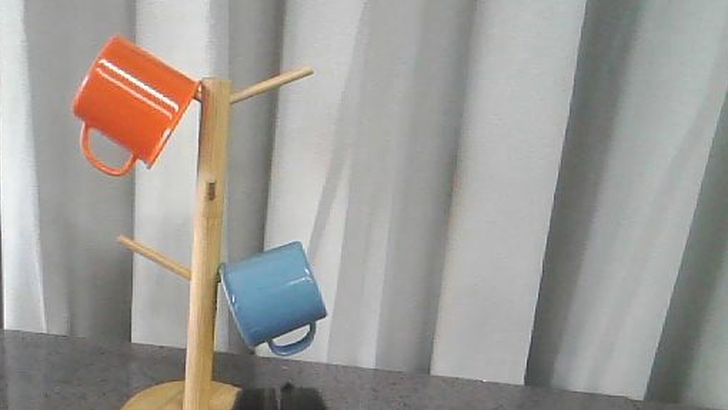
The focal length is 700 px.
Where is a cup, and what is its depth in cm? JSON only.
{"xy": [271, 292], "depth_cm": 52.9}
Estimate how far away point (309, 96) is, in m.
0.634
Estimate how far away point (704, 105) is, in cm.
60.5
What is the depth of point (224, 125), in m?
0.504
